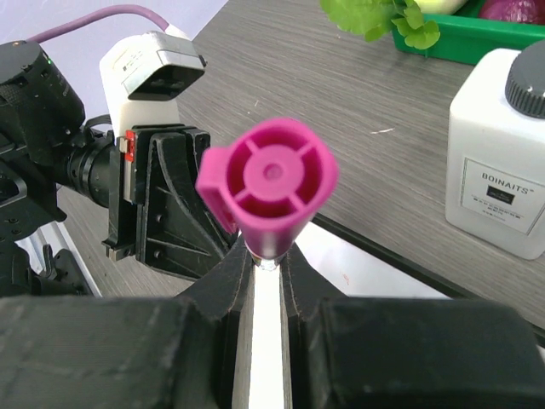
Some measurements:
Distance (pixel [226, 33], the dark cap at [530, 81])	52.7 centimeters.
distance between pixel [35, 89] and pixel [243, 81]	32.4 centimeters.
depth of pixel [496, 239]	26.1 centimeters.
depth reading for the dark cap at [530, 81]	14.1 centimeters.
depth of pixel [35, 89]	21.3 centimeters.
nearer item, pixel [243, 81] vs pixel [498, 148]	Pixel [498, 148].
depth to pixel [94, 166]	24.4 centimeters.
